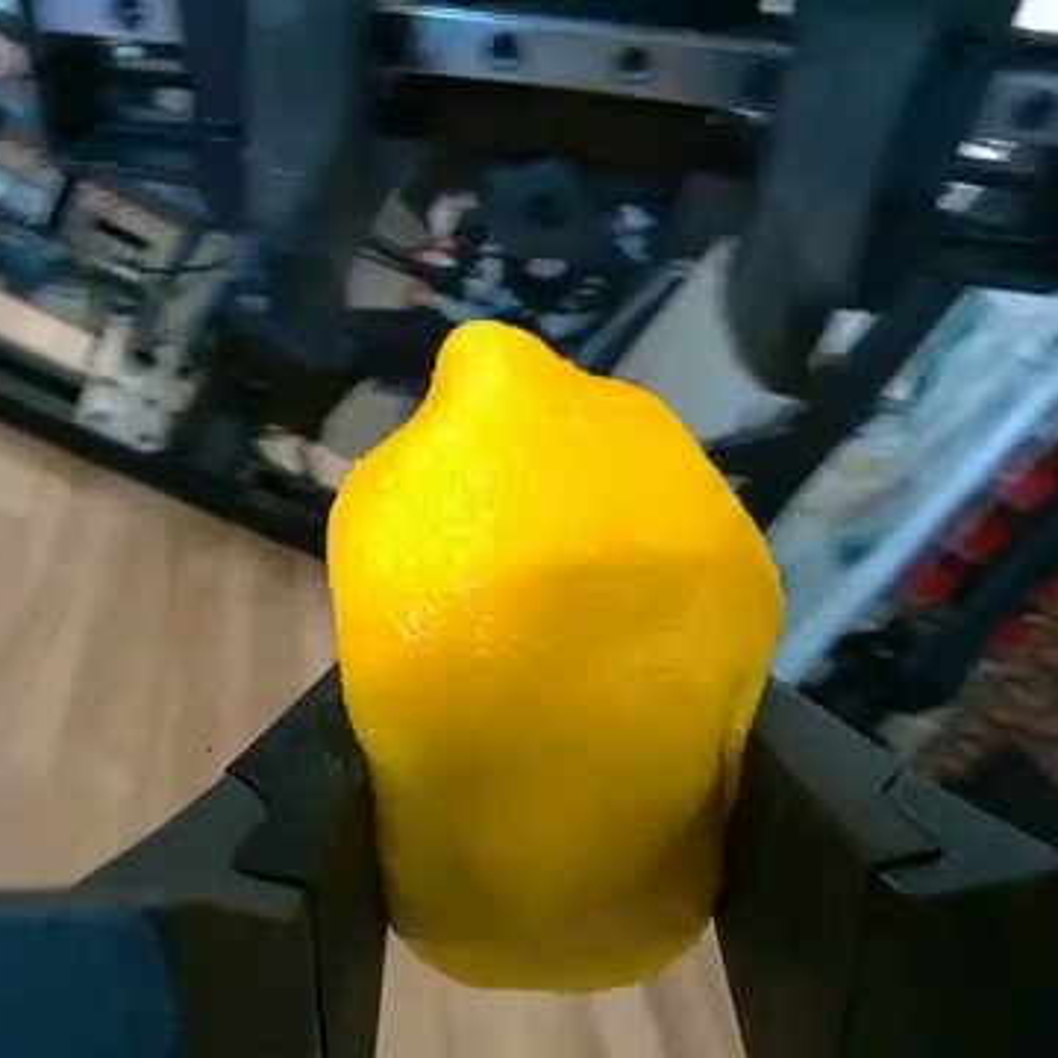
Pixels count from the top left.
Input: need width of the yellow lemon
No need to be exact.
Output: Edge to edge, the yellow lemon spans 4cm.
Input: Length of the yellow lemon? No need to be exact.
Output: Based on the photo, the length of the yellow lemon is estimated at 6cm.
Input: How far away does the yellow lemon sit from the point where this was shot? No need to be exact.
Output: The distance from the camera to the yellow lemon is 8cm.
